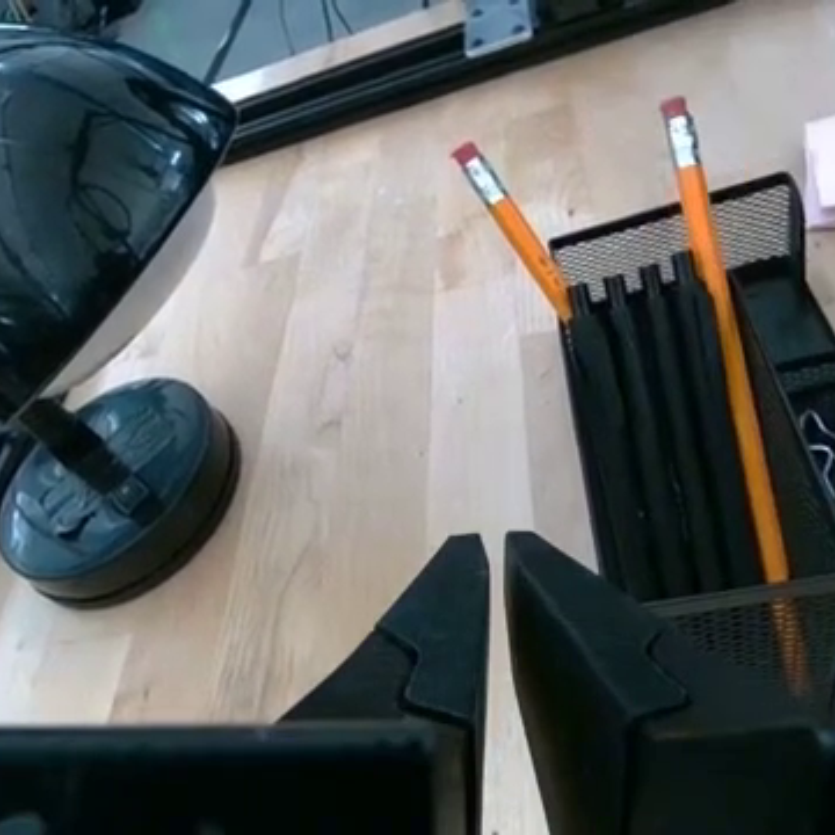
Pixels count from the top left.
how far away is the black gooseneck desk lamp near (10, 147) from the gripper's fingertips in x, y and z? use millimeters and camera axes x forward, y left, z up, measuring from the fingertips. 95, 122, 95
